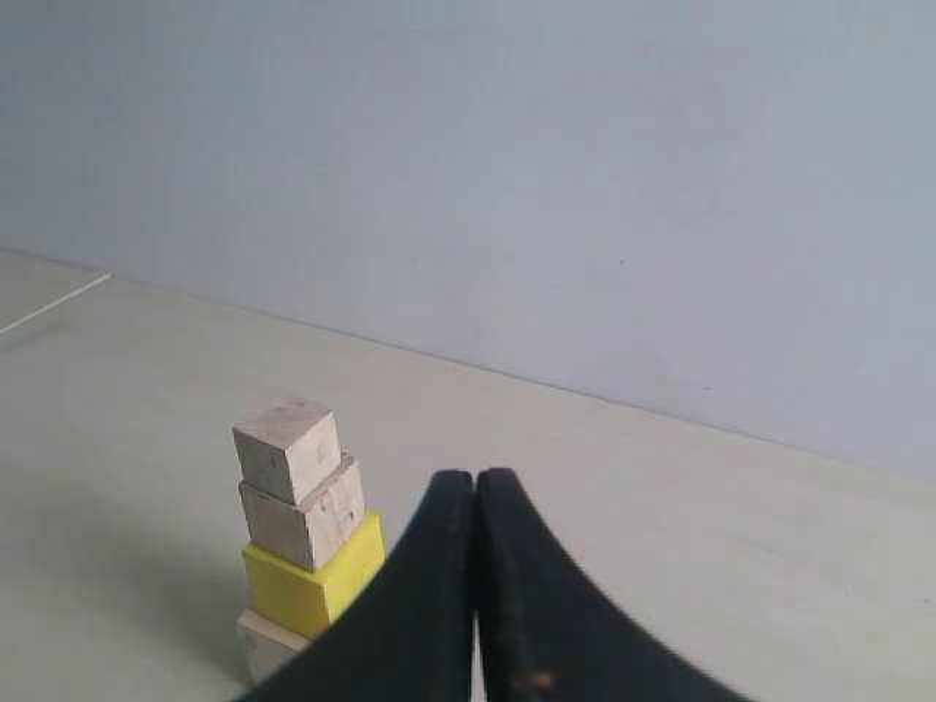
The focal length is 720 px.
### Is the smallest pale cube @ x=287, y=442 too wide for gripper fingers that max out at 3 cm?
yes

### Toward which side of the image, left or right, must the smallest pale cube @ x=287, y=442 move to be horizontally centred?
right

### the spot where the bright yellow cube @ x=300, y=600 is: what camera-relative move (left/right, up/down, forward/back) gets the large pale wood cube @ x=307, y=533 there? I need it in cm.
left 1.1 / down 4.9 / forward 3.2

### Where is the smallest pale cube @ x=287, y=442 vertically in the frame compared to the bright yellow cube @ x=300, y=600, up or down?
up

